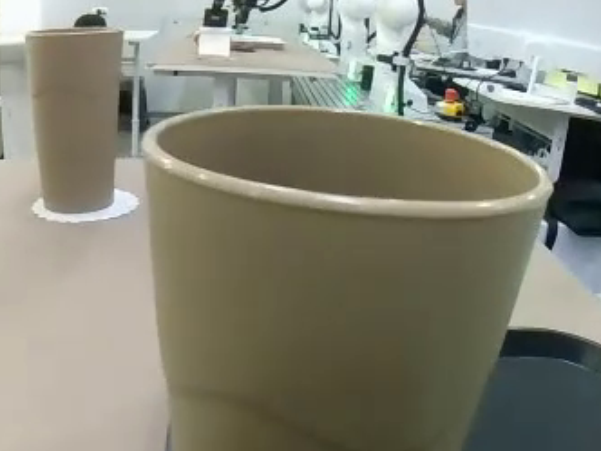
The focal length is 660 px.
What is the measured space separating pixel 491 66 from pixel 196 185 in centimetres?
242.9

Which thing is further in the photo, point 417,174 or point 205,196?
point 417,174

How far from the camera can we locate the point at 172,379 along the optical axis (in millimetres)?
136

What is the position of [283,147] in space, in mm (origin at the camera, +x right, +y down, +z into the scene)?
(-5, -21, 176)

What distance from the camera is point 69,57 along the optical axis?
0.493 m

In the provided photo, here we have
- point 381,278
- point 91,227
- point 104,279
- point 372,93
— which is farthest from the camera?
point 372,93

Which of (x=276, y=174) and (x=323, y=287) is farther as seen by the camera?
(x=276, y=174)

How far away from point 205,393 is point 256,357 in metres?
0.018

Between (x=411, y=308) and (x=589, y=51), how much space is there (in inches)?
86.72

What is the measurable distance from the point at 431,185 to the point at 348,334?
74 millimetres

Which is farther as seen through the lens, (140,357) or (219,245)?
(140,357)

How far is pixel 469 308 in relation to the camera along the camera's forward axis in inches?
4.46

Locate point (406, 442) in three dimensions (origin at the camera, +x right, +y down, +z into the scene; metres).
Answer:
(0.021, 0.043, 0.124)

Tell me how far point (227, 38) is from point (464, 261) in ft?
7.256

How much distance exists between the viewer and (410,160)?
176 millimetres

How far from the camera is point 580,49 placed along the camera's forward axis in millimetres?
2022

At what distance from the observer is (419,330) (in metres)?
0.111

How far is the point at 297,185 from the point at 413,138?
34 millimetres

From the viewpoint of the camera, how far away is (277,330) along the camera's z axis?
113 millimetres

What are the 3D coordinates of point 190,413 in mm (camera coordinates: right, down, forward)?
(-23, 40, 134)

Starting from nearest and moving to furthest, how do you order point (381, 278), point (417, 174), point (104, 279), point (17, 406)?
point (381, 278)
point (417, 174)
point (17, 406)
point (104, 279)

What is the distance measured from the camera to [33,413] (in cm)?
29.1

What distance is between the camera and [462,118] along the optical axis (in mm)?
2120
